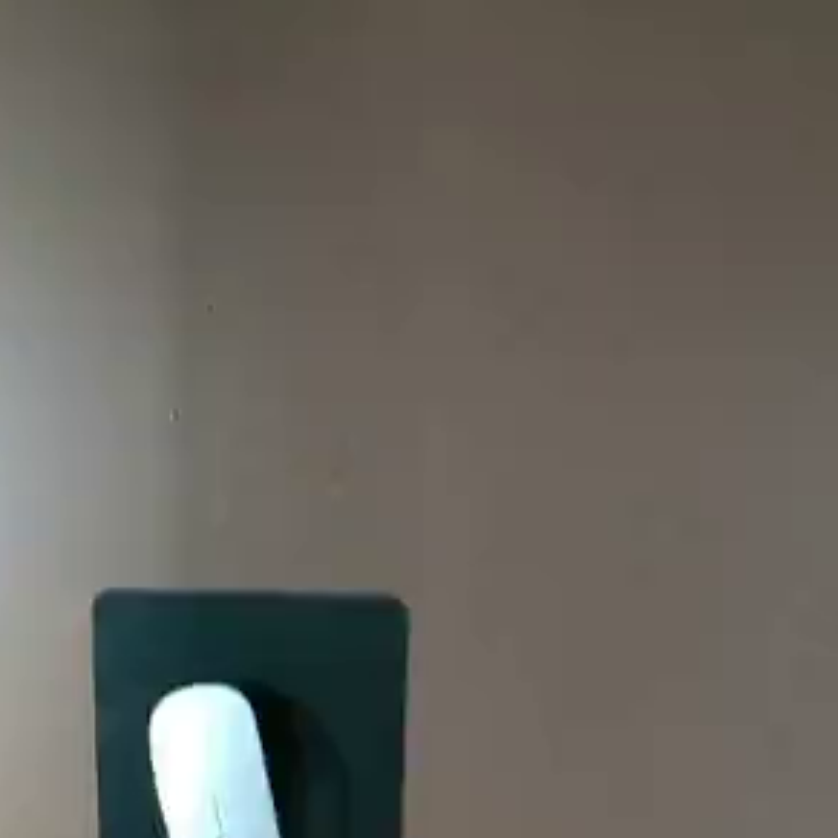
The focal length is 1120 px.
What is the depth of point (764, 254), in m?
0.55
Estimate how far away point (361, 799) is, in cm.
60.3
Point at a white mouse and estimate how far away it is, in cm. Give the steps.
Location: (214, 799)
Edge pixels: (160, 797), (265, 776)
Size in pixels = √((265 − 160)² + (797 − 776)²) = 107 px
Physical size ≈ 5.5 cm
Distance = focal length × physical size ÷ size in pixels = 1120 × 5.5 ÷ 107 = 57.6 cm
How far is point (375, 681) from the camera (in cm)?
59.0
